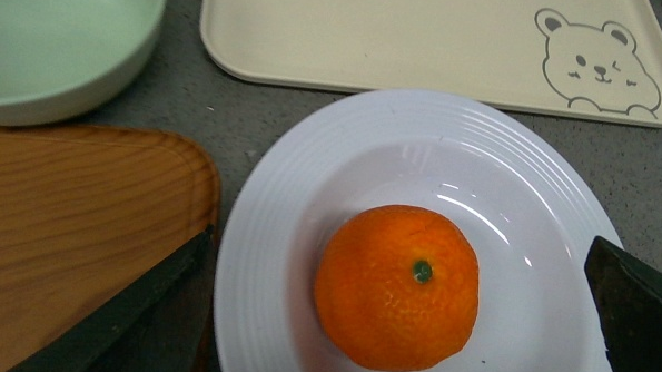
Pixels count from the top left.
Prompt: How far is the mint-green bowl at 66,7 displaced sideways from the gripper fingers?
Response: 6.9 in left, approximately.

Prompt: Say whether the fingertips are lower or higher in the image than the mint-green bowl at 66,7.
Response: The fingertips are lower in the image.

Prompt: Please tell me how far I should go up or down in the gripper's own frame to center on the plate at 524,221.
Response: You'd move 3.4 in down.

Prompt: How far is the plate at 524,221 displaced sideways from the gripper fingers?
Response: 3.5 in right, approximately.

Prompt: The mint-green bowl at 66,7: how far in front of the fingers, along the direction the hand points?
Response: Around 7.3 in forward.

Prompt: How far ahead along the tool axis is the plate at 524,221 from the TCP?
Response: Something like 5.1 in.

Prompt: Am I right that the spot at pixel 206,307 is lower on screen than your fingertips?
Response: Yes.

